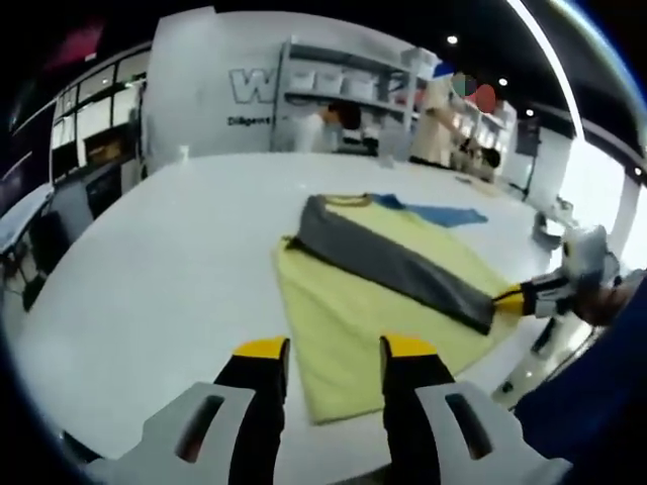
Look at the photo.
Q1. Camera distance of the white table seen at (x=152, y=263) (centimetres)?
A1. About 23.8 centimetres.

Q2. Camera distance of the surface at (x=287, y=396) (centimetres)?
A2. About 13.8 centimetres.

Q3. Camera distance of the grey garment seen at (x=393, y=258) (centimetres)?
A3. About 31.5 centimetres.

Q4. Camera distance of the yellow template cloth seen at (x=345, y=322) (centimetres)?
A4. About 20.8 centimetres.

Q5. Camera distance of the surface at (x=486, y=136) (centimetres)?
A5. About 295.8 centimetres.

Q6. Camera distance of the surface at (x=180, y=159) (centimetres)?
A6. About 75.8 centimetres.

